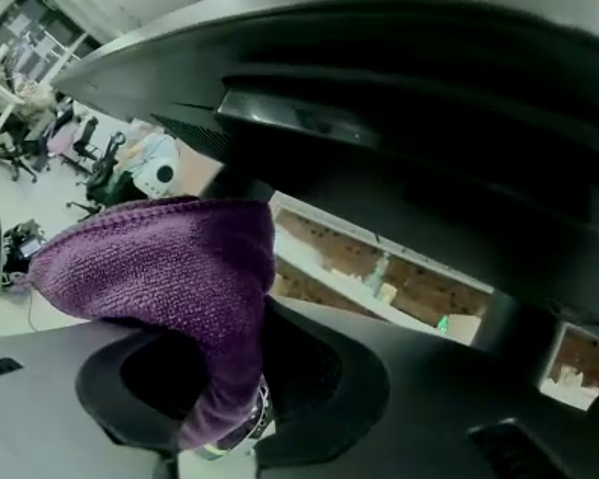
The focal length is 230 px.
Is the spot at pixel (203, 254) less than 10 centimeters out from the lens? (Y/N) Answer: Y
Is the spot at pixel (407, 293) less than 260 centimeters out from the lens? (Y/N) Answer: Y
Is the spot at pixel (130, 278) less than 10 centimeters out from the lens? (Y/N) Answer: Y
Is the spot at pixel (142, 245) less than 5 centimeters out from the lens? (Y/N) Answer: N
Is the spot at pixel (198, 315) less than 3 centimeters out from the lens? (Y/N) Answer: N
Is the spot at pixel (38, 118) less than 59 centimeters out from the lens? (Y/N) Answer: N
